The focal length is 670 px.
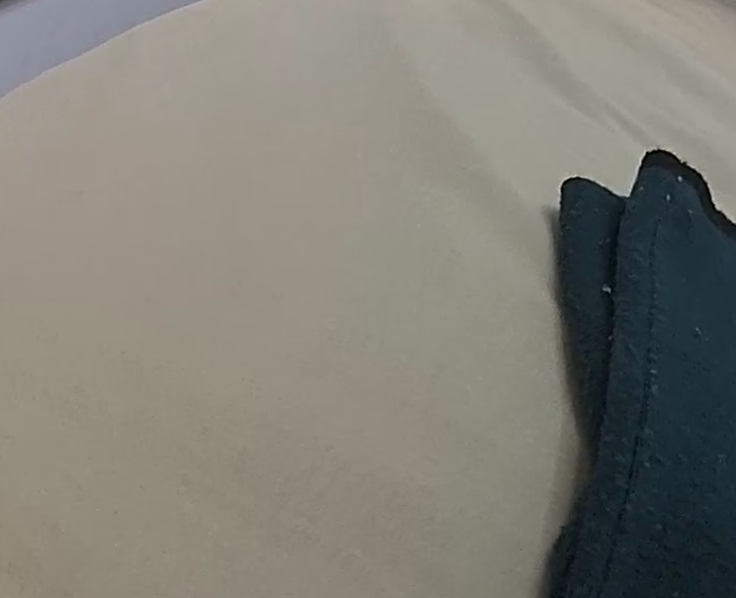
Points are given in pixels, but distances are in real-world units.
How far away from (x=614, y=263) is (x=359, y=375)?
0.088 metres

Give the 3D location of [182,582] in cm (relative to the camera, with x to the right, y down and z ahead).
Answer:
(-3.7, 4.9, 11.2)

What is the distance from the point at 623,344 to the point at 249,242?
4.41 inches

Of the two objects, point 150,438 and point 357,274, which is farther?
point 357,274

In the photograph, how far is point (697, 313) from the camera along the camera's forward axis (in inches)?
6.93

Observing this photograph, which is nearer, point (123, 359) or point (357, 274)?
point (123, 359)

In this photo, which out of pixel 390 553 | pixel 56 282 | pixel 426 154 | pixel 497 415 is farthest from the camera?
pixel 426 154

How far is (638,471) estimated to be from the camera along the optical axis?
13.0 cm

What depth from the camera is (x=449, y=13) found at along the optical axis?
48.3 centimetres

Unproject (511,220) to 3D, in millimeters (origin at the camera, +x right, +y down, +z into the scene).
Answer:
(48, -28, 227)

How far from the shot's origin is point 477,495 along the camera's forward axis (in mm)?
133

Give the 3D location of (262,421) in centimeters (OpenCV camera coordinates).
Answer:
(-2.4, 2.6, 14.5)

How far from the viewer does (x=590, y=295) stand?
0.611 ft

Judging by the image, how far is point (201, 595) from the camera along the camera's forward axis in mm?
111

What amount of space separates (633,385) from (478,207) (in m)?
0.100

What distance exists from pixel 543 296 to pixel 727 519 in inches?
3.53

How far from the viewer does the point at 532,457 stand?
0.143m

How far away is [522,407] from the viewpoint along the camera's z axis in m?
0.155

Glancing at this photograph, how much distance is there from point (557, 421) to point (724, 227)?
127mm

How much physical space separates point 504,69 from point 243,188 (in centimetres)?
21.7

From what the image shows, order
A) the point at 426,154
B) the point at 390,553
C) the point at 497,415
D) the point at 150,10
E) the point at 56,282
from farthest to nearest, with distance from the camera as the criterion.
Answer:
the point at 150,10
the point at 426,154
the point at 56,282
the point at 497,415
the point at 390,553

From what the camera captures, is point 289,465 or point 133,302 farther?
point 133,302

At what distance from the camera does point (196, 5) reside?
0.439 meters
